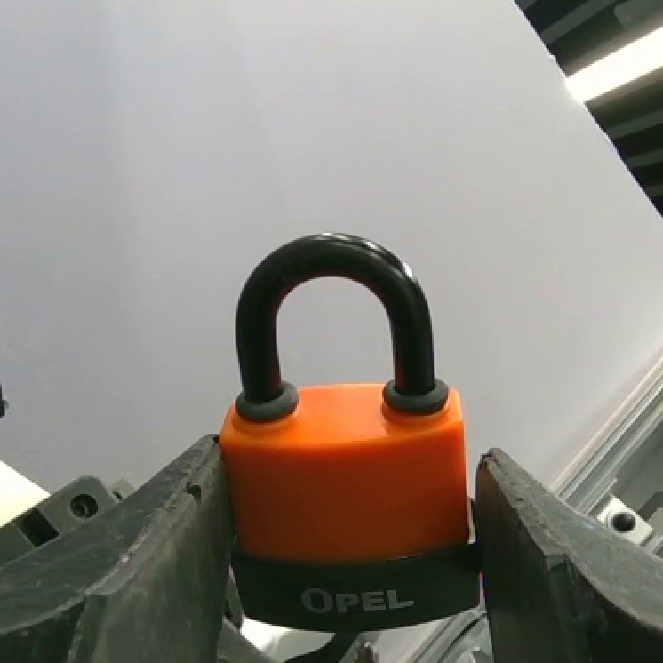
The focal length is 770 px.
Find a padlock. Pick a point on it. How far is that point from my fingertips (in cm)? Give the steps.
Where the fingertips would meet: at (354, 456), depth ≈ 14.9 cm
Padlock: at (343, 455), depth ≈ 12.2 cm
Forward = object depth - fingertip depth = 12.2 - 14.9 = -2.7 cm
Right of the fingertips ≈ -0.1 cm
Down from the fingertips ≈ -0.3 cm
Distance = √(forward² + right² + down²) = √((-2.7)² + (-0.1)² + (-0.3)²) = 2.7 cm
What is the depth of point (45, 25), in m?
0.71
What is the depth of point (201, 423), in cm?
78.6
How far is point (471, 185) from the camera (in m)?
0.82
